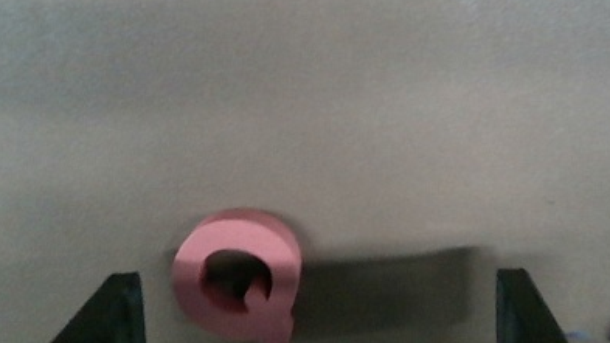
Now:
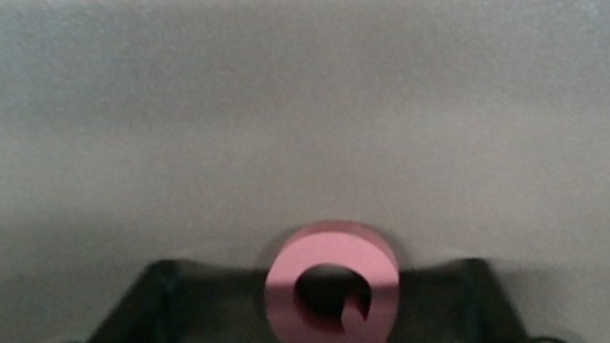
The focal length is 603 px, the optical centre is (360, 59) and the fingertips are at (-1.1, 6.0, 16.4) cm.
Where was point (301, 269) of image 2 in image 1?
[206, 253]
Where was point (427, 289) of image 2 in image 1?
[331, 270]
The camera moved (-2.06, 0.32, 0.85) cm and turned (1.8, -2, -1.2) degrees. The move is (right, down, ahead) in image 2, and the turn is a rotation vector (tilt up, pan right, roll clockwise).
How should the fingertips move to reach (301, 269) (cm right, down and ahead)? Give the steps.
In image 1: (206, 253)
Lens distortion: small
Corrected for the turn = (206, 253) rotated by (-1.8, 2, 1.2) degrees = (223, 269)
Parallax in x = 223 − 301 = -78 px
Pixels from centre = 223 − 360 = -137 px
Depth = (focal length × move right − pixels from centre × move ahead) ÷ parallax = (603 × (-2.06) − (-137) × 0.85) ÷ (-78) = (-1242.18 − (-116.45)) ÷ (-78) = -1125.73 ÷ (-78) = 14.4 cm
Right of the camera = (x − centre x) × depth ÷ focal length = (301 − 360) × 14.4 ÷ 603 = -1.4 cm
Down from the camera = (y − centre y) × depth ÷ focal length = (269 − 59) × 14.4 ÷ 603 = 5.0 cm
From the fingertips = (right, down, depth) − fingertips = (-1.4, 5.0, 14.4) − (-1.1, 6.0, 16.4) = (-0.3, -1.0, -2.0) cm
If I closed now, would that point be between the fingertips? maybe
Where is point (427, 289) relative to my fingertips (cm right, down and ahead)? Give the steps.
In image 1: (331, 270)
Lens distortion: small
Corrected for the turn = (331, 270) rotated by (-1.8, 2, 1.2) degrees = (347, 291)
Parallax in x = 347 − 427 = -80 px
Pixels from centre = 347 − 360 = -13 px
Depth = (focal length × move right − pixels from centre × move ahead) ÷ parallax = (603 × (-2.06) − (-13) × 0.85) ÷ (-80) = (-1242.18 − (-11.05)) ÷ (-80) = -1231.13 ÷ (-80) = 15.4 cm
Right of the camera = (x − centre x) × depth ÷ focal length = (427 − 360) × 15.4 ÷ 603 = 1.7 cm
Down from the camera = (y − centre y) × depth ÷ focal length = (289 − 59) × 15.4 ÷ 603 = 5.9 cm
From the fingertips = (right, down, depth) − fingertips = (1.7, 5.9, 15.4) − (-1.1, 6.0, 16.4) = (2.8, -0.1, -1.0) cm
If I closed now, would that point be between the fingertips? maybe
